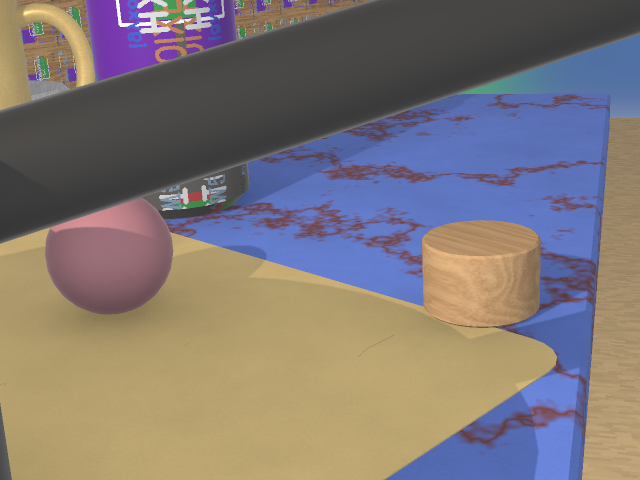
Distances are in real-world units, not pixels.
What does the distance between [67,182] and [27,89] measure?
0.387 meters

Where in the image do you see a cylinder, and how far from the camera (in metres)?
(481, 273), 0.292 metres

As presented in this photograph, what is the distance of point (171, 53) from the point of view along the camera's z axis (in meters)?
0.404

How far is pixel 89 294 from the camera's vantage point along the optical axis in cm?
30.8

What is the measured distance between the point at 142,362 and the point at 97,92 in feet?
0.466

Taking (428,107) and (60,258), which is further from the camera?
(428,107)

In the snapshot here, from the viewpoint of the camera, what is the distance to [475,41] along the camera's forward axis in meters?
0.174

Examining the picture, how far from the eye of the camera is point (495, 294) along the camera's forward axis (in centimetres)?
29.4

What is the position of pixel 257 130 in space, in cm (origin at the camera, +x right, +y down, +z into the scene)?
(-1.1, -1.9, 16.7)

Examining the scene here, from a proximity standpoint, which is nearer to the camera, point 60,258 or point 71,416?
point 71,416

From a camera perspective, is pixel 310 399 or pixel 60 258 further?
pixel 60 258

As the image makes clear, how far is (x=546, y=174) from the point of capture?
1.541 feet

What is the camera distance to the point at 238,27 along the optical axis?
168.85 inches

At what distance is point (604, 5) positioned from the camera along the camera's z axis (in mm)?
181

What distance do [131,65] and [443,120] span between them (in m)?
0.258

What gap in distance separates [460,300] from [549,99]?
394 millimetres

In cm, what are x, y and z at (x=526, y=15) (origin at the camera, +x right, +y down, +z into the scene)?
(3.8, -4.2, 17.6)

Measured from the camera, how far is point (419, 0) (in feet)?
0.573
